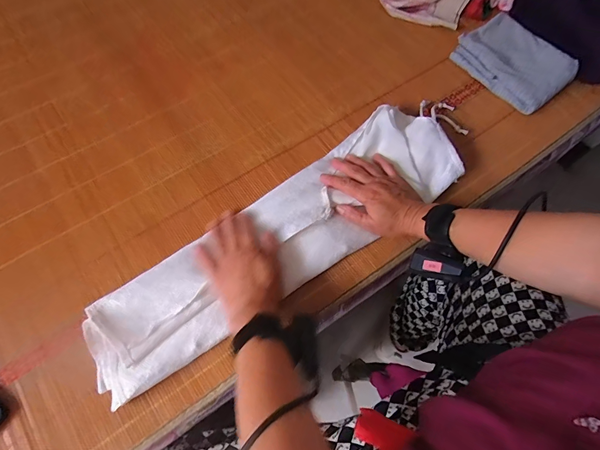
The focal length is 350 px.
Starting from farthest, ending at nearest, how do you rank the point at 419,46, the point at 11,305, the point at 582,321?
the point at 419,46 → the point at 11,305 → the point at 582,321

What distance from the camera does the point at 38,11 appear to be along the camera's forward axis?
2.238 ft

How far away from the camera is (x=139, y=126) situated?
587 millimetres

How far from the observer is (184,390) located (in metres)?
0.434

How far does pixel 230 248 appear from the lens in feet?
1.554

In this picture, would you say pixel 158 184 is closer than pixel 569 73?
Yes

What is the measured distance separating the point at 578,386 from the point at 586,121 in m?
0.616

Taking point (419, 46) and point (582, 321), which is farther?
point (419, 46)

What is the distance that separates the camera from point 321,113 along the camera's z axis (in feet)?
1.957

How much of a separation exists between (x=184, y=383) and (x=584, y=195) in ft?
4.989

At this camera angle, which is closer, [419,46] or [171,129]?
[171,129]

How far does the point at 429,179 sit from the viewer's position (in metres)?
0.536

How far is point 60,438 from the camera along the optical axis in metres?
0.410

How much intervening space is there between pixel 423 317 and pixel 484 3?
654 mm

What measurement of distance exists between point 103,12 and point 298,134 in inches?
18.87

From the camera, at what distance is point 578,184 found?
4.219 feet

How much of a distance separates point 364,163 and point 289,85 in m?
0.212

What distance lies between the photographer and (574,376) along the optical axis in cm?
22.1

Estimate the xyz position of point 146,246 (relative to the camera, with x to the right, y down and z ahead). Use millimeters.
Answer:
(-223, 31, 505)

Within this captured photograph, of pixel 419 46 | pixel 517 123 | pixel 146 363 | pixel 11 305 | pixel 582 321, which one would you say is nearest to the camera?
pixel 582 321

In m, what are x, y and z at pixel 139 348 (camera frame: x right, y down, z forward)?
(-0.195, 0.150, 0.421)

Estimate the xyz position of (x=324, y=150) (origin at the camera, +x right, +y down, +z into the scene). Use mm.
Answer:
(41, -123, 573)

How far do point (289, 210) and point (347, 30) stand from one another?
40.2cm
